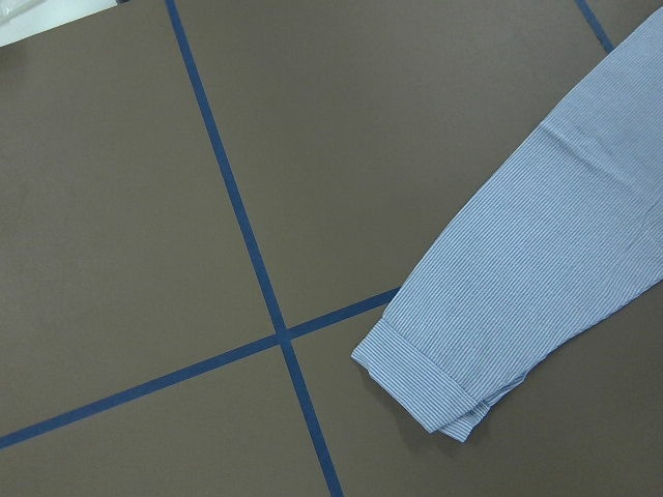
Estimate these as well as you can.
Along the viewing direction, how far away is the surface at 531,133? Approximately 0.458 metres.
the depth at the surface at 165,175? About 0.464 metres.
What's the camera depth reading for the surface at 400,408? The surface at 400,408 sits about 0.405 metres away.
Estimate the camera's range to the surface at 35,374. The depth is 0.423 metres.
